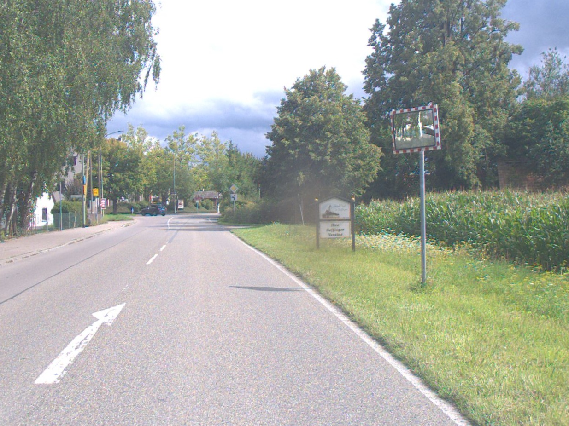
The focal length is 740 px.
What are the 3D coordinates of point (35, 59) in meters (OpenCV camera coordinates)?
(-8.49, -4.98, 24.75)

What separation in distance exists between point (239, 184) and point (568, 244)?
56.2m

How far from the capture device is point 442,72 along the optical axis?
197 feet

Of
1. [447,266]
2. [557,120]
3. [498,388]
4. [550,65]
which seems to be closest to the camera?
[498,388]

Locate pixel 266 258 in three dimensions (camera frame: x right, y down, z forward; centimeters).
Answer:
(-51, 118, 2028)

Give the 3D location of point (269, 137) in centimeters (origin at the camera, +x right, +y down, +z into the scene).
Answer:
(-106, -491, 5085)

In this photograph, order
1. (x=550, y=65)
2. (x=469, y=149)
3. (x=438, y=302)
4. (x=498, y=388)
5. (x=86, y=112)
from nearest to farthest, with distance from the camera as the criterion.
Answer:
(x=498, y=388) → (x=438, y=302) → (x=86, y=112) → (x=469, y=149) → (x=550, y=65)

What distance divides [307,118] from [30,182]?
21.9m

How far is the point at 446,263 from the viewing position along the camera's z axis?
1859cm

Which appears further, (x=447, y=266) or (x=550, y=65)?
(x=550, y=65)

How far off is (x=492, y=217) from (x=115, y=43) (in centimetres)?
1977

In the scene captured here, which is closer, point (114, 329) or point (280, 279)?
point (114, 329)

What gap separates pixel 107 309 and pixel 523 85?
203 ft

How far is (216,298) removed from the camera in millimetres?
11486

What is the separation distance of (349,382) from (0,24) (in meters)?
15.1

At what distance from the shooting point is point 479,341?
25.9 feet

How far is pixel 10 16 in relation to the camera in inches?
702

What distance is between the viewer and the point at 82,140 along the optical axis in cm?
2875

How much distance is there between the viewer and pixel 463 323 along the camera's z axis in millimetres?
8963

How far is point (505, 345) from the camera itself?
7753 millimetres

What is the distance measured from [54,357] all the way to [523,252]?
15.7 metres

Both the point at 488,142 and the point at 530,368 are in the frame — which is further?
the point at 488,142

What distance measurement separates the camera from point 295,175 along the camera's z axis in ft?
160
